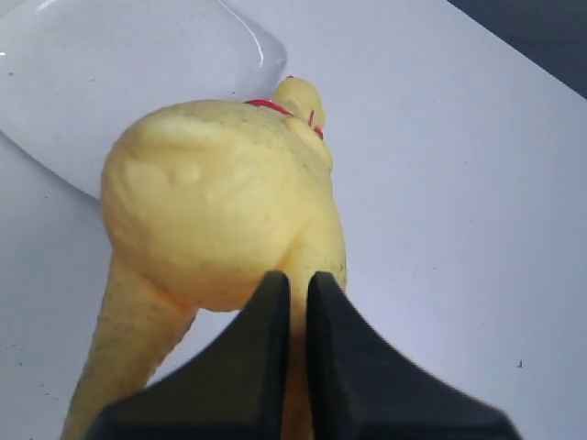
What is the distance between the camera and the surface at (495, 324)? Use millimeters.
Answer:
The range from the camera to the surface at (495, 324) is 402 mm.
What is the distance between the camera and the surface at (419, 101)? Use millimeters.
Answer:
The range from the camera to the surface at (419, 101) is 474 mm.
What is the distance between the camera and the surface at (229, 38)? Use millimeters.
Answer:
The range from the camera to the surface at (229, 38) is 466 mm.
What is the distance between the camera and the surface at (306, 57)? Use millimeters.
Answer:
The range from the camera to the surface at (306, 57) is 473 mm.
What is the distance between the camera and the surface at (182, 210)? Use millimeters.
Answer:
The range from the camera to the surface at (182, 210) is 124 mm.
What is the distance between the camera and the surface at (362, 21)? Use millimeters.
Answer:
The range from the camera to the surface at (362, 21) is 499 mm.
